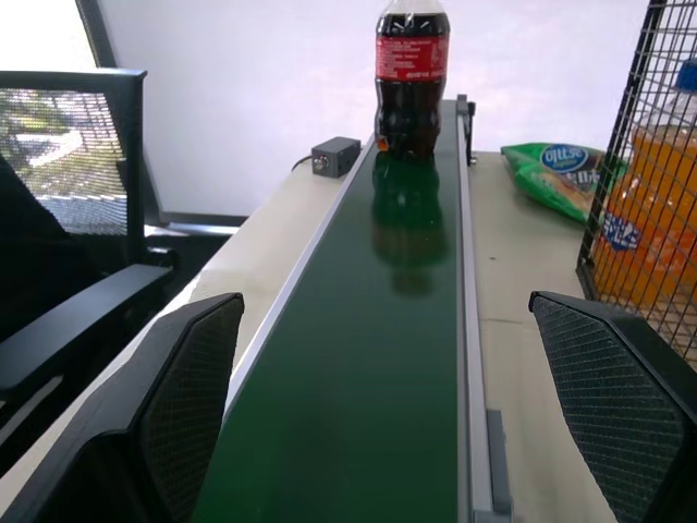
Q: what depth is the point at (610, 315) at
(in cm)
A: Around 7.7 cm
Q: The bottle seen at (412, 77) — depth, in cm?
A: Around 33.6 cm
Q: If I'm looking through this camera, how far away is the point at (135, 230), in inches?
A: Around 27.4 in
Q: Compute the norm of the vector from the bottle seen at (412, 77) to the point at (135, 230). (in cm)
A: Around 54.3 cm
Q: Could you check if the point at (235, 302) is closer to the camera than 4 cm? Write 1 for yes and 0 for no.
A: 0
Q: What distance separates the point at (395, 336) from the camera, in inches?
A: Around 7.1 in
